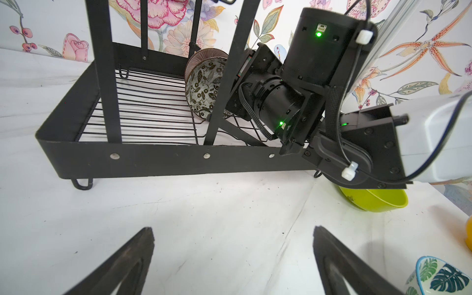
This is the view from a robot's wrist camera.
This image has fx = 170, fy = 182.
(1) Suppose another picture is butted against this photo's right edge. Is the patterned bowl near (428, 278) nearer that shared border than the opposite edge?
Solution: yes
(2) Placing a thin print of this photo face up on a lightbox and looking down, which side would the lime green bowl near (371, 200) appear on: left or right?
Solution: right
